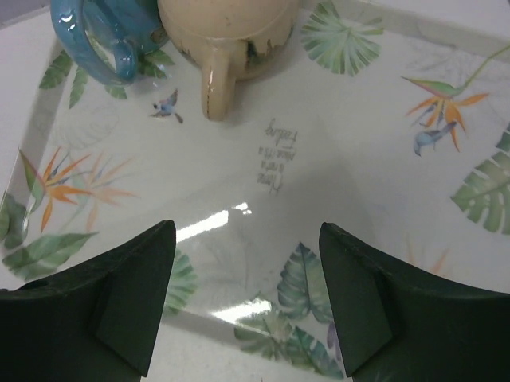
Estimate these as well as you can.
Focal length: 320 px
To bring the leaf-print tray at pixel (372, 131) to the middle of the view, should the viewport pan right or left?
right
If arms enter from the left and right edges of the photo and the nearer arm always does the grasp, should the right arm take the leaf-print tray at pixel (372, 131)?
yes
